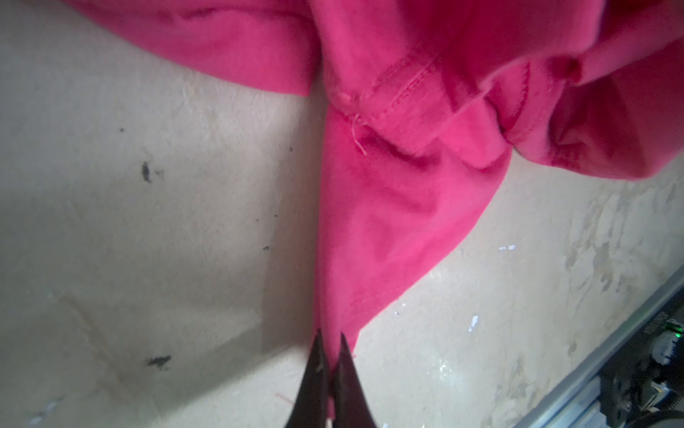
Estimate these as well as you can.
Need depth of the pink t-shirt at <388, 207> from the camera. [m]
roughly 0.103 metres
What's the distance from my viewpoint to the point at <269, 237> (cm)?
roughly 9.7 centimetres
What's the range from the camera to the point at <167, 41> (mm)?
roughly 75 millimetres
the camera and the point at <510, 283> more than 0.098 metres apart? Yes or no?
yes
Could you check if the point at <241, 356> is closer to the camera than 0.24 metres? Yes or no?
yes
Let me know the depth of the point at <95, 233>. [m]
roughly 0.077 metres
